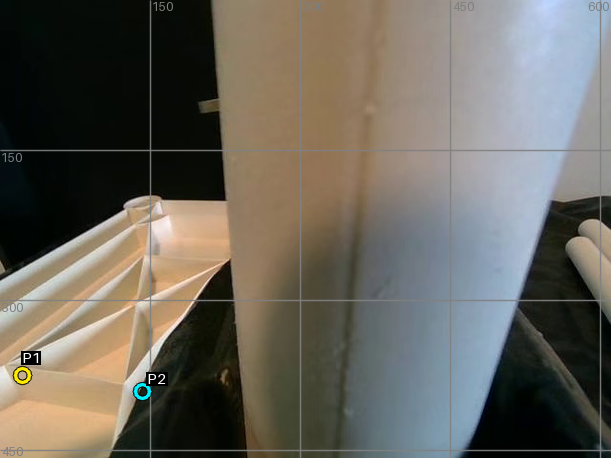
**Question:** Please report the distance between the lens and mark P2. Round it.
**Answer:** Maybe 2 inches.

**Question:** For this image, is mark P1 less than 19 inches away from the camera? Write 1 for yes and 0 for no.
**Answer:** 1

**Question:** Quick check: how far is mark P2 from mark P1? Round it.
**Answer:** approx 11 inches

